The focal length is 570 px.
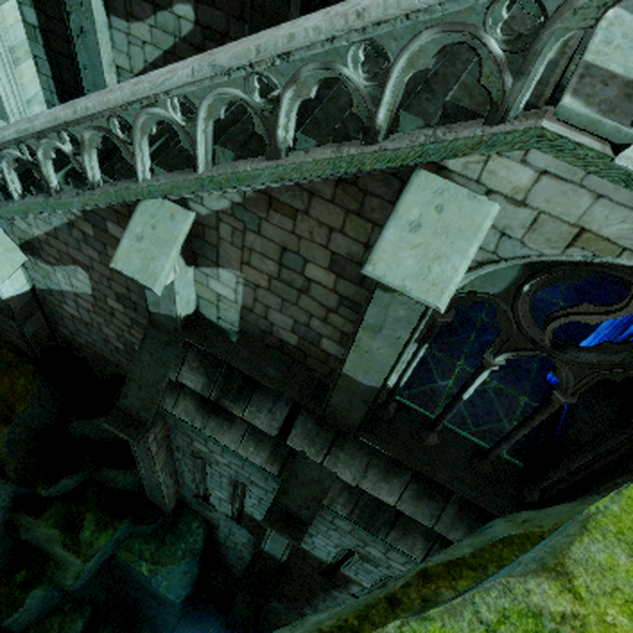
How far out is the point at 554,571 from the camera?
3.00 metres

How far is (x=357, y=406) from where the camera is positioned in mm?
7836

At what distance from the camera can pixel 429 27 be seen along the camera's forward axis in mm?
4092

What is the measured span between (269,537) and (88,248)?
246 inches

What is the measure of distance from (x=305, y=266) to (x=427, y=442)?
3.28 metres

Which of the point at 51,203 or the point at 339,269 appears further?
the point at 51,203

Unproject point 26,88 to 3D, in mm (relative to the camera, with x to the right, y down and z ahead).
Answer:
(-5330, -4151, 10250)

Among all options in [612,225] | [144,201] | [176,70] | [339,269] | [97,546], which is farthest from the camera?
[97,546]

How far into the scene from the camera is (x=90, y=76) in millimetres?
9676

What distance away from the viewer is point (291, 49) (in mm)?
4563

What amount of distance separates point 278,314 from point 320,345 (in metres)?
0.71

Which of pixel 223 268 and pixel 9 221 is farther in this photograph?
pixel 9 221

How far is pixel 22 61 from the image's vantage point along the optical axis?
32.5ft

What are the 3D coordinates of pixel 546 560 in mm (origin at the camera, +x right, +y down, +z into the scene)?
(1211, 1302, 3113)

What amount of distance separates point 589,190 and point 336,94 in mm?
2718

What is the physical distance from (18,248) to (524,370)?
9640mm

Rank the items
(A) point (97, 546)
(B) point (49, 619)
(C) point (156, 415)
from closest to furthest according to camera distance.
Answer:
(C) point (156, 415) → (A) point (97, 546) → (B) point (49, 619)

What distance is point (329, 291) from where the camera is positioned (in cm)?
700

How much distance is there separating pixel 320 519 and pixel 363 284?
5.52 m

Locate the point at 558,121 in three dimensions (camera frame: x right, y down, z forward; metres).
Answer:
(1.68, -1.37, 4.18)

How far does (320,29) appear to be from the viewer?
433cm

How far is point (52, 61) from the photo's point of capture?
10239 millimetres

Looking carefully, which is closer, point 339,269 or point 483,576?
point 483,576
